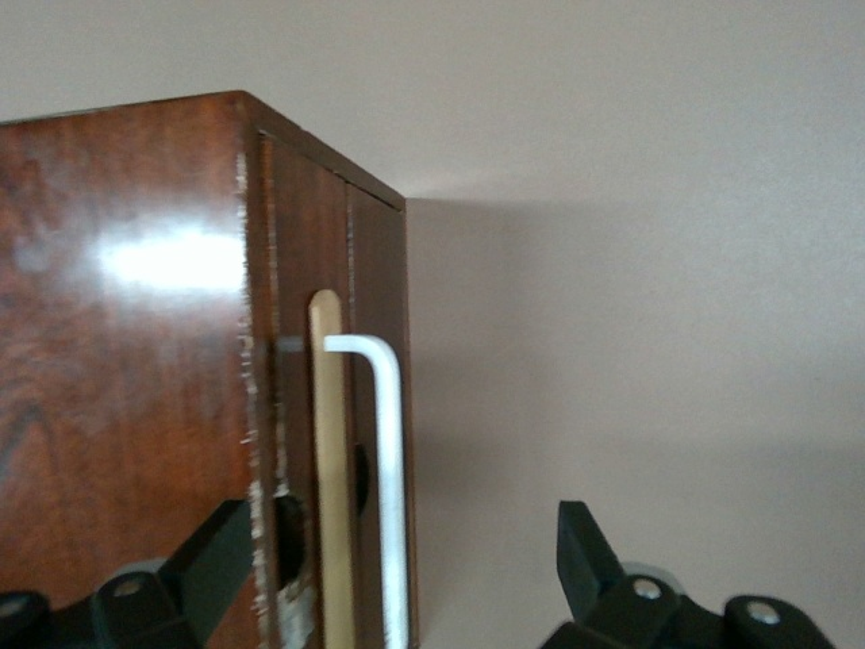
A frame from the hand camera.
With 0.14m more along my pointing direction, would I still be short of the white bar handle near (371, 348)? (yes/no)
No.
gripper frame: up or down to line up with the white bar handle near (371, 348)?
Go up.
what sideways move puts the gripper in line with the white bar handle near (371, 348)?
About 0.7in to the left, I think.
